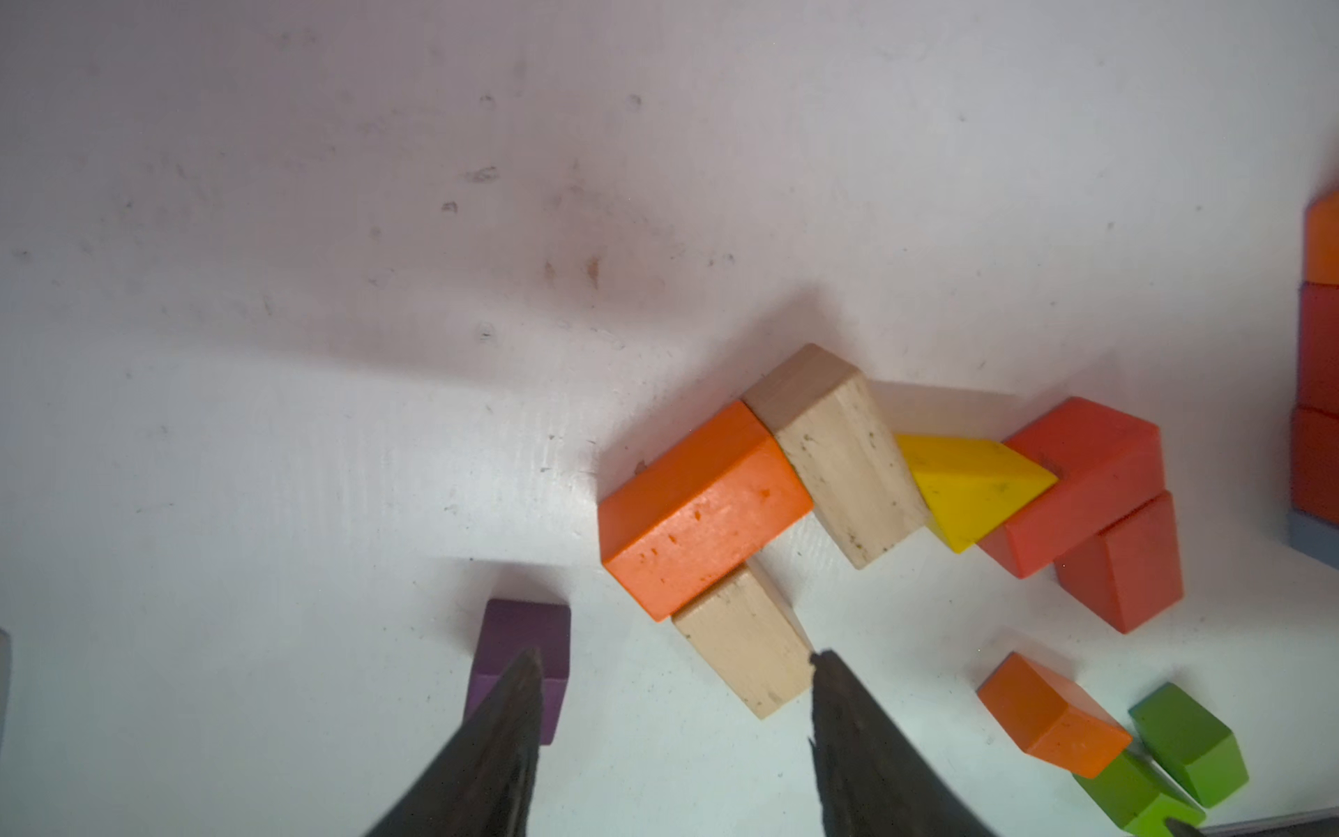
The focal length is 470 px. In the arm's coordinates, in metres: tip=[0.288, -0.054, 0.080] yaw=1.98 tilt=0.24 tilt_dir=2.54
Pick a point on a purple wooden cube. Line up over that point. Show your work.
Purple wooden cube: at (523, 626)
Going straight down, the gripper lands at: (641, 549)
Error right in the picture ≈ -0.039 m
Error up in the picture ≈ -0.037 m
Picture right, in the arm's axes = (cos(yaw), sin(yaw)) = (cos(1.98), sin(1.98)) = (-0.398, 0.917)
Picture up, in the arm's axes = (-sin(yaw), cos(yaw)) = (-0.917, -0.398)
Move = error right × picture right + error up × picture up = -0.039 × (-0.398, 0.917) + (-0.037) × (-0.917, -0.398) = (0.049, -0.021) m
Goal = tip + move = (0.288, -0.054) + (0.049, -0.021) = (0.337, -0.075) m
Length of the move = √(0.049² + (-0.021)²) = 0.053 m
Lined up already (within 0.02 m)? 0.053 ≥ 0.02, so no
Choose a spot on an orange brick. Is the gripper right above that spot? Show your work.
Orange brick: at (685, 521)
Going straight down, the gripper lands at: (641, 549)
Error right in the picture ≈ 0.013 m
Error up in the picture ≈ 0.007 m
Picture right, in the arm's axes = (cos(yaw), sin(yaw)) = (cos(1.98), sin(1.98)) = (-0.398, 0.917)
Picture up, in the arm's axes = (-sin(yaw), cos(yaw)) = (-0.917, -0.398)
Move = error right × picture right + error up × picture up = 0.013 × (-0.398, 0.917) + 0.007 × (-0.917, -0.398) = (-0.012, 0.009) m
Goal = tip + move = (0.288, -0.054) + (-0.012, 0.009) = (0.276, -0.045) m
Length of the move = √((-0.012)² + 0.009²) = 0.015 m
Lined up (within 0.02 m)? 0.015 < 0.02, so yes
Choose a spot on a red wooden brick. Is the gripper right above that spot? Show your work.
Red wooden brick: at (1123, 570)
Going straight down, the gripper lands at: (641, 549)
Error right in the picture ≈ 0.182 m
Error up in the picture ≈ -0.034 m
Picture right, in the arm's axes = (cos(yaw), sin(yaw)) = (cos(1.98), sin(1.98)) = (-0.398, 0.917)
Picture up, in the arm's axes = (-sin(yaw), cos(yaw)) = (-0.917, -0.398)
Move = error right × picture right + error up × picture up = 0.182 × (-0.398, 0.917) + (-0.034) × (-0.917, -0.398) = (-0.041, 0.180) m
Goal = tip + move = (0.288, -0.054) + (-0.041, 0.180) = (0.247, 0.126) m
Length of the move = √((-0.041)² + 0.180²) = 0.185 m
Lined up (within 0.02 m)? 0.185 ≥ 0.02, so no
